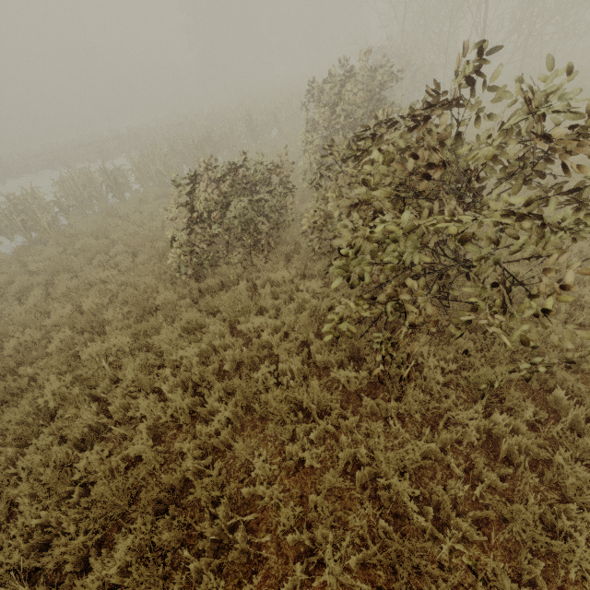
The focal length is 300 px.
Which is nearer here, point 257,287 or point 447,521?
point 447,521

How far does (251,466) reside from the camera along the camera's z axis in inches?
160

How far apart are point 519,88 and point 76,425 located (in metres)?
7.38

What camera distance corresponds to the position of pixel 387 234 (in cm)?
340

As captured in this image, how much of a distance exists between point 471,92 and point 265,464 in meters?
4.85

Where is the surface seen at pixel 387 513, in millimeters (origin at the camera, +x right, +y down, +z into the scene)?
(1062, 2509, 3381)

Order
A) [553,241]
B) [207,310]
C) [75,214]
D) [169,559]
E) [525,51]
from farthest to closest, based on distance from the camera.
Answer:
[525,51], [75,214], [207,310], [553,241], [169,559]

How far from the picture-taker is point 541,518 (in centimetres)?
310

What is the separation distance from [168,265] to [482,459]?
312 inches

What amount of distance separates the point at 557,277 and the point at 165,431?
717cm

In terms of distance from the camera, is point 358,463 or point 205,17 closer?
point 358,463

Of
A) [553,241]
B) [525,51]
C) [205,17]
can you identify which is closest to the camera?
[553,241]

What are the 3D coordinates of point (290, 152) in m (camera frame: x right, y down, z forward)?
(-0.20, -6.89, 14.27)

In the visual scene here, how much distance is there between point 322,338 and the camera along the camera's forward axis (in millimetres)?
5539

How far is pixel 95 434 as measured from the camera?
4918mm

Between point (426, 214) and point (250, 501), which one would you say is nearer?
point (426, 214)

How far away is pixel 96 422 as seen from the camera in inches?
192

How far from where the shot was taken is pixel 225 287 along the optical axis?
743 cm

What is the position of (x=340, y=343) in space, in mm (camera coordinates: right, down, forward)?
(773, 820, 4996)

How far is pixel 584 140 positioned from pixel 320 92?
8.86 m

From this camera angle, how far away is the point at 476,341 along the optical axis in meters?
4.55

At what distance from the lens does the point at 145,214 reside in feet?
36.8
